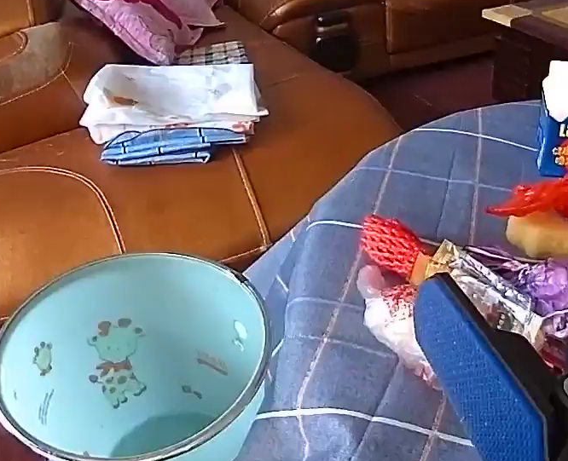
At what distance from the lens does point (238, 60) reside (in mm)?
1415

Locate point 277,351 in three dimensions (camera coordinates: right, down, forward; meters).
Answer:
(-0.003, 0.085, 0.362)

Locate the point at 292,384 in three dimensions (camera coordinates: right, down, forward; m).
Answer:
(0.007, 0.100, 0.332)

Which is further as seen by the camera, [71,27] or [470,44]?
[470,44]

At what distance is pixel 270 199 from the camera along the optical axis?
0.958 metres

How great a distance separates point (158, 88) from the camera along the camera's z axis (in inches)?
44.91

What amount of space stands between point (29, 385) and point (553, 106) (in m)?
0.533

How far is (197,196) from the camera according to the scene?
0.945 m

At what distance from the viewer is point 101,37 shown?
134.7 centimetres

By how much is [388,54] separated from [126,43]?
108.8 centimetres

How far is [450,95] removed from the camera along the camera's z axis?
197.5 centimetres

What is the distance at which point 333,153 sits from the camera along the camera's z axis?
101.5cm

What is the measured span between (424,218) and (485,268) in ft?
0.420

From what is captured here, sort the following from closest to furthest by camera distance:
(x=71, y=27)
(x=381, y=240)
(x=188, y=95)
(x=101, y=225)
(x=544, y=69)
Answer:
(x=381, y=240)
(x=101, y=225)
(x=188, y=95)
(x=71, y=27)
(x=544, y=69)

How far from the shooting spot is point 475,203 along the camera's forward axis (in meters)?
0.461

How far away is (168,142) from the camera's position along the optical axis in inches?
38.49

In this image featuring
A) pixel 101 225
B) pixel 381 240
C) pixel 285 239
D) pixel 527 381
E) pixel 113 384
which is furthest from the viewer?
pixel 101 225

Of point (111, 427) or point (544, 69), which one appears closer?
point (111, 427)

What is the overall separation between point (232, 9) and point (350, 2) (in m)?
0.530

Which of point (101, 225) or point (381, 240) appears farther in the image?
point (101, 225)

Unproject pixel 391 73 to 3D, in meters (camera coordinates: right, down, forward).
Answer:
(0.461, -0.638, 2.112)

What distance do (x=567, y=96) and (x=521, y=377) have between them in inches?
17.52

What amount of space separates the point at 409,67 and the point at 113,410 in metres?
1.924
